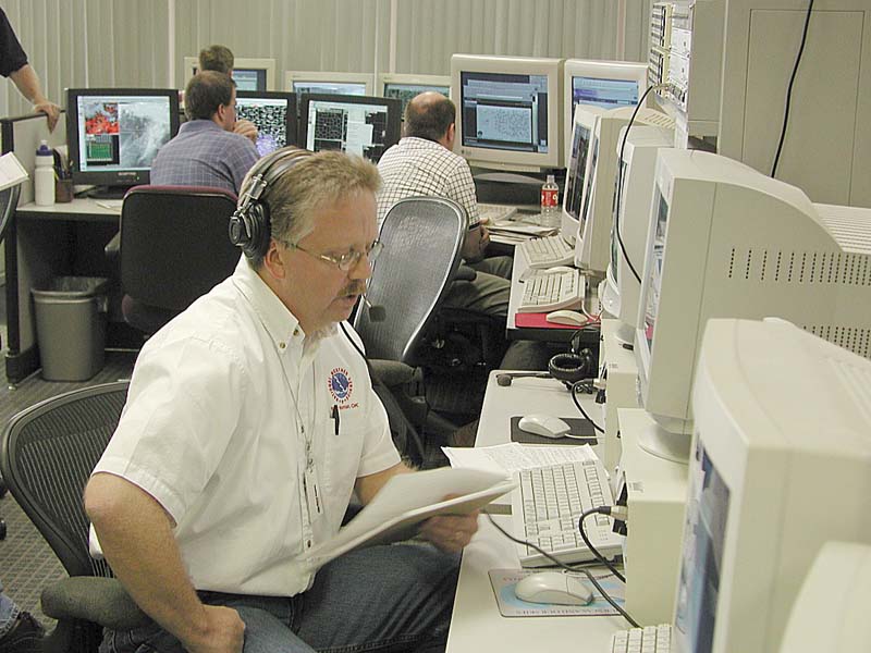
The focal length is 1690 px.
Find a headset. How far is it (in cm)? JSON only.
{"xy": [258, 208], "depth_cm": 256.5}
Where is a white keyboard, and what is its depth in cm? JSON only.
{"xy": [562, 513], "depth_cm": 266.3}
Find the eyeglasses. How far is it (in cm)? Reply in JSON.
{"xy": [345, 257], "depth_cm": 261.4}
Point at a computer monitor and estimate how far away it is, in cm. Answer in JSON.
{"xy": [632, 223], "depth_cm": 308.3}
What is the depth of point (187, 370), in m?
2.42
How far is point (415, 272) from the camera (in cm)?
392.5
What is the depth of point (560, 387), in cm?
343.3
